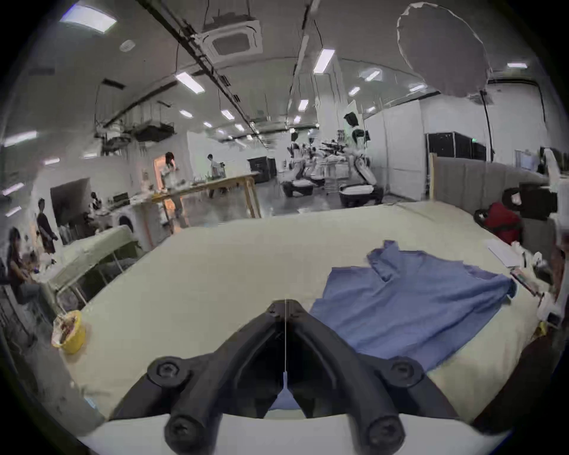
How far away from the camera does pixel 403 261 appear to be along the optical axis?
0.433 meters

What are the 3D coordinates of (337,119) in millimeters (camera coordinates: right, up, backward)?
(1843, 3774, -4882)

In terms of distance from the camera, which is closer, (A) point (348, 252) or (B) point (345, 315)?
(B) point (345, 315)

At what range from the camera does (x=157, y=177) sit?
5.939 m

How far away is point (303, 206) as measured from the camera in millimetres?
3060

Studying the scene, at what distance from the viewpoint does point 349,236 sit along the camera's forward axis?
26.78 inches

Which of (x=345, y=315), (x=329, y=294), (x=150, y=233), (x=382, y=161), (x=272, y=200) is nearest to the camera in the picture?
(x=345, y=315)

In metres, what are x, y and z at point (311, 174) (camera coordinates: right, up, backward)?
(0.806, 1.614, -4.872)

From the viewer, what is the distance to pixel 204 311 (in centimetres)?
37.8

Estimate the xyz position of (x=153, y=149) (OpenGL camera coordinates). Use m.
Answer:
(-5.792, 3.481, -5.425)

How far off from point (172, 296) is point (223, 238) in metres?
0.447

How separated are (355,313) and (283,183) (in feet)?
12.111

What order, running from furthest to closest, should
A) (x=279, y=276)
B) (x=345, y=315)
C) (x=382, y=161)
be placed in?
(x=382, y=161) > (x=279, y=276) > (x=345, y=315)

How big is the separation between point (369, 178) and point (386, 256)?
7.648 ft

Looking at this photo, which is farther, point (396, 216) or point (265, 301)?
point (396, 216)

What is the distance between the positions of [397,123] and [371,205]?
5.650 ft

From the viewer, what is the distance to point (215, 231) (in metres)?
0.992

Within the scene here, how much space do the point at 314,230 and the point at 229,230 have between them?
49.8cm

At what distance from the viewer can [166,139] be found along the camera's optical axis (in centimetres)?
535.5

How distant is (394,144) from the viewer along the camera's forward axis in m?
2.519

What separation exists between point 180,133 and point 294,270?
7626 millimetres

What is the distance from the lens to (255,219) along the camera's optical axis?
1094 millimetres

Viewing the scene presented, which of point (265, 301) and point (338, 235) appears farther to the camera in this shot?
point (338, 235)
